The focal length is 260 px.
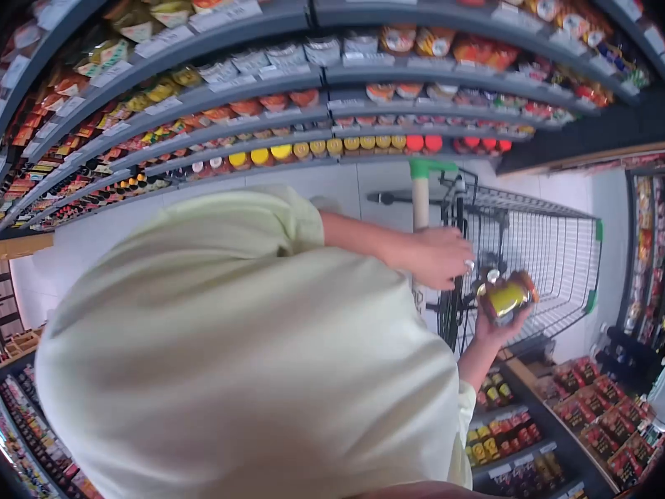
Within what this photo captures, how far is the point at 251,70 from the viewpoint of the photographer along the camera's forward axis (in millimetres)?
390

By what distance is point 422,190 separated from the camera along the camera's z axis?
1.244 feet

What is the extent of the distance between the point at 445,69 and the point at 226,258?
21.93 inches

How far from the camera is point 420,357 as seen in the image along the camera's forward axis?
0.685ft

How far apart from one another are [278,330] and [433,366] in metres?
0.167

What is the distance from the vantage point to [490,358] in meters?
0.373

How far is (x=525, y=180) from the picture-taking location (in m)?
1.156

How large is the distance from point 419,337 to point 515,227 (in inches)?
35.37

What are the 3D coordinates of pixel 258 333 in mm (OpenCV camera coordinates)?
(-36, 40, 115)

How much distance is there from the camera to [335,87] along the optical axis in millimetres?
613

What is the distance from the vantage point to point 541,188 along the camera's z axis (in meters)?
1.162

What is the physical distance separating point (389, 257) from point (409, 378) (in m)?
0.185

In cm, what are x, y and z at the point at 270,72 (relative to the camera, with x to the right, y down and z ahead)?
(-12.1, -34.5, 40.5)

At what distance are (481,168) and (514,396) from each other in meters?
1.256

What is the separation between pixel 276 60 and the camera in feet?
1.244

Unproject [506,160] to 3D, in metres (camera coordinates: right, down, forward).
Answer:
(0.960, -0.485, 1.109)

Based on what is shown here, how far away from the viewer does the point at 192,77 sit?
15.17 inches
